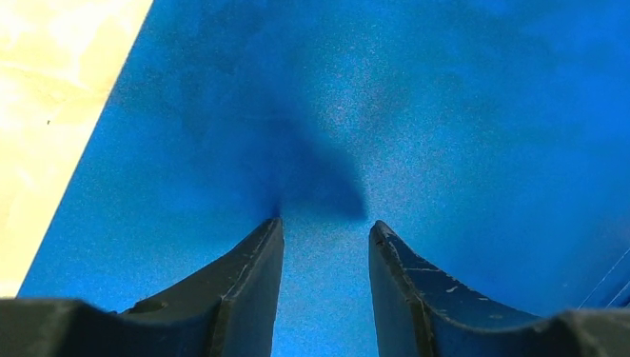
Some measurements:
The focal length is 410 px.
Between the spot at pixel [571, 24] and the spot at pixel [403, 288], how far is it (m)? roughly 0.124 m
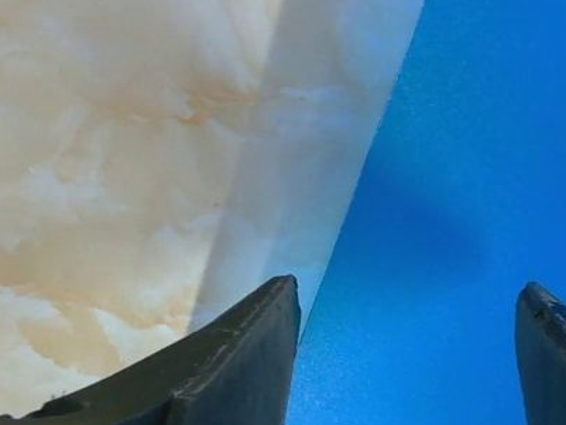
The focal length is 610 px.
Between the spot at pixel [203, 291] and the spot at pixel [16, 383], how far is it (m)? roughly 0.051 m
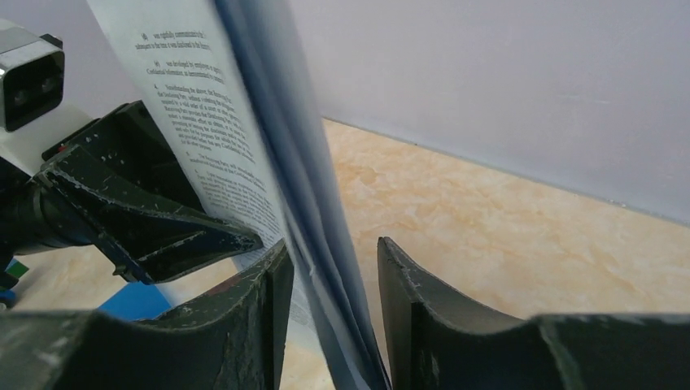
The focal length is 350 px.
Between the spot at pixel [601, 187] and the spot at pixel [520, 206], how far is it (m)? roughly 0.081 m
